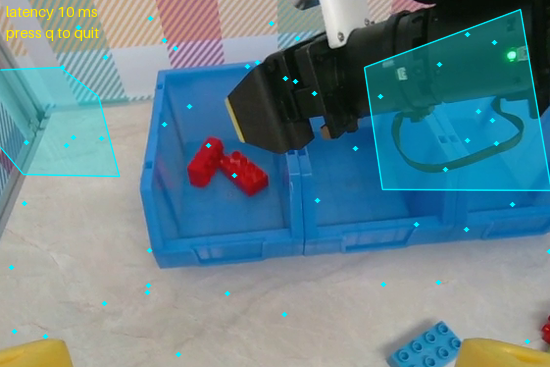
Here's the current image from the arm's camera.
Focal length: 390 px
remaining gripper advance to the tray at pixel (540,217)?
28 cm.
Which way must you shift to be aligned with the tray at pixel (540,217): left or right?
Right.
